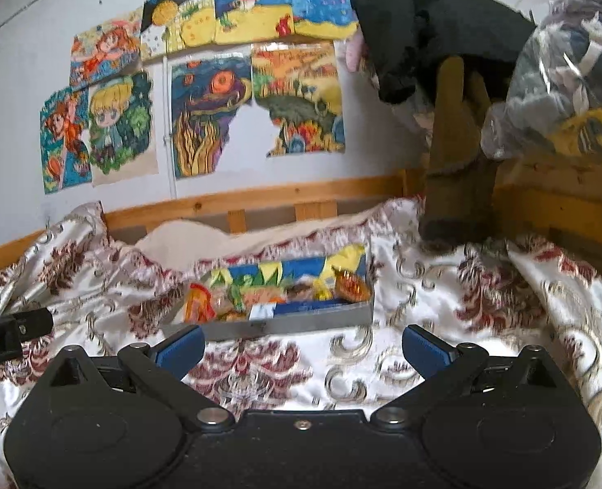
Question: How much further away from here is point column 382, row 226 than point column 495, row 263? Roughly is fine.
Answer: Roughly 272 mm.

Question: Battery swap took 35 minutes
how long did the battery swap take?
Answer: 35 minutes

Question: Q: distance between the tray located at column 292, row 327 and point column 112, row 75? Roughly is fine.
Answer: Roughly 939 mm.

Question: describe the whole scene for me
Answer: A black gripper with blue pads is open in front of a surface covered in shiny white fabric with a dark red floral pattern. A shallow grey box of colourful packets sits on the fabric. Behind it are a wooden rail and a pale wall with colourful pictures, with dark clothing and a clear plastic bag hanging at the right.

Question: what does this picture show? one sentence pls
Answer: An open black gripper faces a shallow box of colourful packets on patterned fabric, with bright pictures on the wall behind.

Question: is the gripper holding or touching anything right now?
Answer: No, it's empty

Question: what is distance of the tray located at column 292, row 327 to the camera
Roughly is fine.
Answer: Roughly 416 mm.

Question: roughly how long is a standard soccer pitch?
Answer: A standard soccer pitch is about 105 metres long.

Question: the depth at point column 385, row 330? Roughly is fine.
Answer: Roughly 381 mm.

